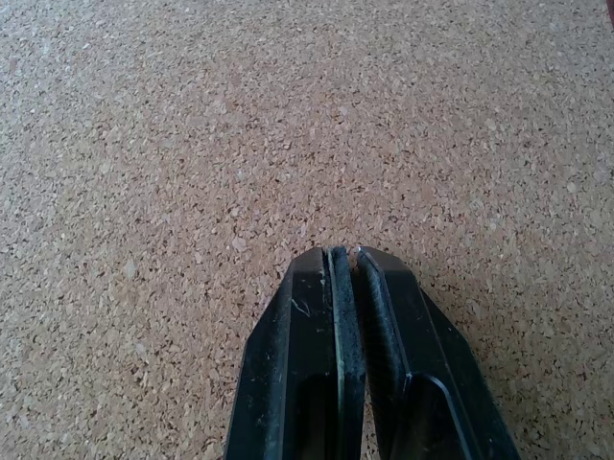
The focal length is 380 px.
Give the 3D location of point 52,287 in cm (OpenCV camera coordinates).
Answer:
(-7.6, 1.7, 11.1)

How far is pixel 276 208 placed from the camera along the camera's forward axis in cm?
11.6

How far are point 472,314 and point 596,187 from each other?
0.056m

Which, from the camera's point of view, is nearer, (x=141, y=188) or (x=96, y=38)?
(x=141, y=188)

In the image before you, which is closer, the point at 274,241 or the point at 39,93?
the point at 274,241

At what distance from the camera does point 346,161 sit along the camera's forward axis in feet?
0.397

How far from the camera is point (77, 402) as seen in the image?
0.322 feet

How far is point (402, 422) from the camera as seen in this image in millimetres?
62

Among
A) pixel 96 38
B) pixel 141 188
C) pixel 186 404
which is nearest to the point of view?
pixel 186 404

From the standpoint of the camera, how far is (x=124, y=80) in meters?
0.141

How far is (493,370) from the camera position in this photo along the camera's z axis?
9.5cm

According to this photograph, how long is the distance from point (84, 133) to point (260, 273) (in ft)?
0.277

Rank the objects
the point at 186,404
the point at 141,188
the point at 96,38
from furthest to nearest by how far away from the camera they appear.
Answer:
the point at 96,38 > the point at 141,188 > the point at 186,404

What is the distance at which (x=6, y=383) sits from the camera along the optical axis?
0.334ft

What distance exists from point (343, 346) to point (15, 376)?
96 mm

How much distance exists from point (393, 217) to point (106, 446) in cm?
9.8

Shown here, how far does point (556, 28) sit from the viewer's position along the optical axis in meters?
0.135

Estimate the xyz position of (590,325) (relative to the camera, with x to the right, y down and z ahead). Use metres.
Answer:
(0.073, 0.024, 0.097)

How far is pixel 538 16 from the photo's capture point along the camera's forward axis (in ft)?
0.454

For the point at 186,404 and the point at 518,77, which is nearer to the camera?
the point at 186,404

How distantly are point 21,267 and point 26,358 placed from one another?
2.8 cm

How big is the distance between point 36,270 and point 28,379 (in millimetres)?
32

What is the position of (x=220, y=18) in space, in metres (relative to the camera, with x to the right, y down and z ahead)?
(-0.035, -0.086, 0.150)
